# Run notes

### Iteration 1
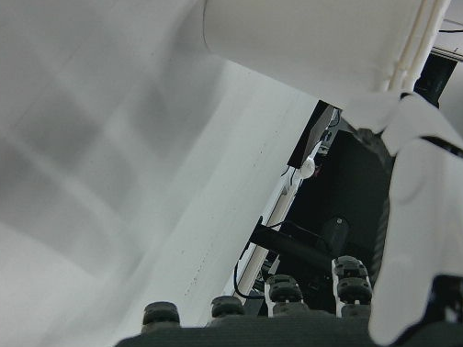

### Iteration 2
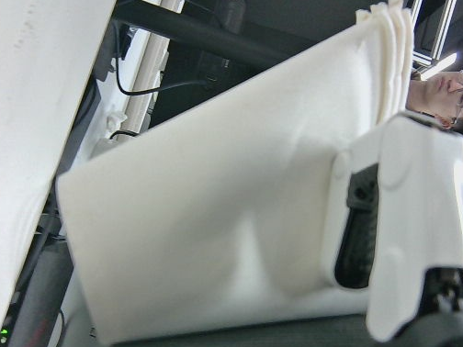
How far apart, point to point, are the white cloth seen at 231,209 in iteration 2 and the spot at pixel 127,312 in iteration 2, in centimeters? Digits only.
4.9

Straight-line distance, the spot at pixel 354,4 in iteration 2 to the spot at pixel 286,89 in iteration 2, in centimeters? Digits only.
53.3

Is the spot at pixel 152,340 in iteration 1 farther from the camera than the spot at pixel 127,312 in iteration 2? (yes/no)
no

